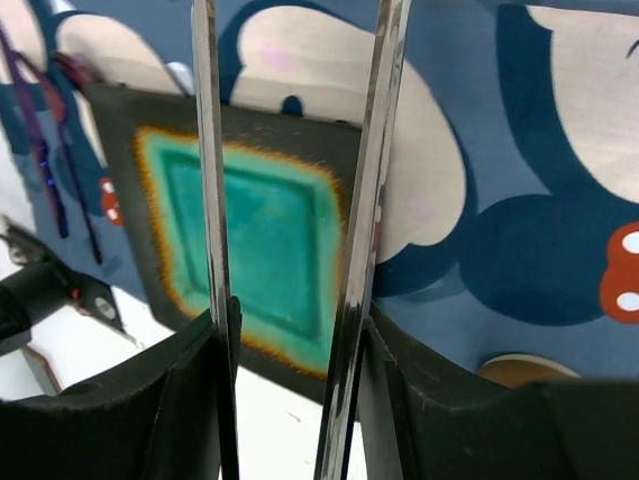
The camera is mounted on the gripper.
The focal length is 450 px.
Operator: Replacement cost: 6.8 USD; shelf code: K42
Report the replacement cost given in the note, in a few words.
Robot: 6.8 USD
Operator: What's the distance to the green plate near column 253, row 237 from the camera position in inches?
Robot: 11.3
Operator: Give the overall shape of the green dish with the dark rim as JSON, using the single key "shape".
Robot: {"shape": "square"}
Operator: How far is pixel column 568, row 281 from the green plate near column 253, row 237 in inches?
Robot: 7.0
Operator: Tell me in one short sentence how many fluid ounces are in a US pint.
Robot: There are 16 US fluid ounces in a US pint.
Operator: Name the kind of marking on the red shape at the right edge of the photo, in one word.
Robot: Dots
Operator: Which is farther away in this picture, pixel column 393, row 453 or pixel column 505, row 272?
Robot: pixel column 505, row 272
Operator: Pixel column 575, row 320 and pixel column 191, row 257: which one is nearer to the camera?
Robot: pixel column 575, row 320
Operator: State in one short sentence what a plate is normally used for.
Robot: A plate is normally used for serving and holding food.
